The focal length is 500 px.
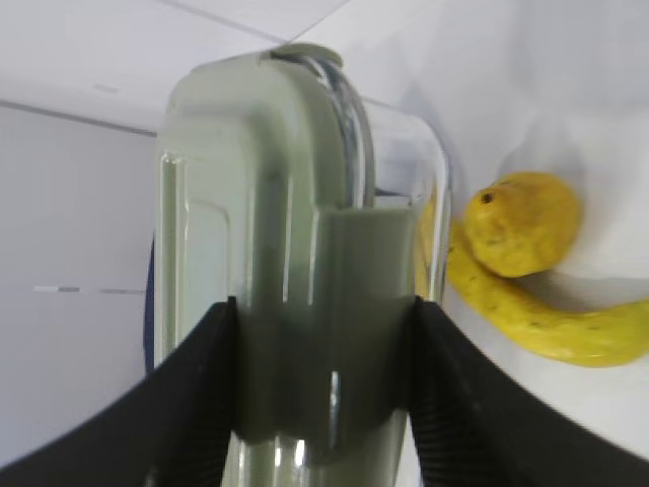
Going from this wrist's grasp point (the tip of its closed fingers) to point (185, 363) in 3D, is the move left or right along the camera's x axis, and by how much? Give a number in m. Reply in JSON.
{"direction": "left", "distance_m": 0.023}

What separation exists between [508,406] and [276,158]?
66 mm

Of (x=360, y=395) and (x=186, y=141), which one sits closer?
(x=360, y=395)

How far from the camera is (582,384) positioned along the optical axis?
0.334 metres

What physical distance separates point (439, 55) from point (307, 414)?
450mm

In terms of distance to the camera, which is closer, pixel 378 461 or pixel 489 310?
pixel 378 461

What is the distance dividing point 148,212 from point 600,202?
3.527ft

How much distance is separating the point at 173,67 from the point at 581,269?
2.494 feet

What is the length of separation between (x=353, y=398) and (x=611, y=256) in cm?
28.7

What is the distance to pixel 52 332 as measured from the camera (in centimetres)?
106.9

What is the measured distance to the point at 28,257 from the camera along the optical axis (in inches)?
41.63

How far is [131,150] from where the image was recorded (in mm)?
1209

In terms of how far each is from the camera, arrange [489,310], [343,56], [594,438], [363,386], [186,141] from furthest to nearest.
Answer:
[343,56] → [489,310] → [186,141] → [363,386] → [594,438]

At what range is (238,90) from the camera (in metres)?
0.124

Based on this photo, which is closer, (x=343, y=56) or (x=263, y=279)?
(x=263, y=279)

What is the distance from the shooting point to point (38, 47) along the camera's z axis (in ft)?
2.670

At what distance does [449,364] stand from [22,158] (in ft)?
3.951

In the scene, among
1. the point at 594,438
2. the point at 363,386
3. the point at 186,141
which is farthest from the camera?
the point at 186,141

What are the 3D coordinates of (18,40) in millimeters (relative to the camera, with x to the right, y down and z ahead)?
(-486, -292, 791)

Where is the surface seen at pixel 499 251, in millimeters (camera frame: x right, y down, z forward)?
(115, 17, 332)

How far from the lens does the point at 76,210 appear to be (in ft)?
3.679

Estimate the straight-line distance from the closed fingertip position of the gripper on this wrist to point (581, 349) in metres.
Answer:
0.241

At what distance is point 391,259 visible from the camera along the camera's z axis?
0.110 meters

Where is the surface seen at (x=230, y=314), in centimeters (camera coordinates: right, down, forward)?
(-2.0, 1.9, 10.5)

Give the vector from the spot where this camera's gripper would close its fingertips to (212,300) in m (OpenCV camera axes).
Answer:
(-0.030, -0.005, 0.014)

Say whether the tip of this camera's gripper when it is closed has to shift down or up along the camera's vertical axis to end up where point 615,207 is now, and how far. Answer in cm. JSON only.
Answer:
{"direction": "up", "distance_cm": 3.7}

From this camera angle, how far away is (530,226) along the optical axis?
0.318 m
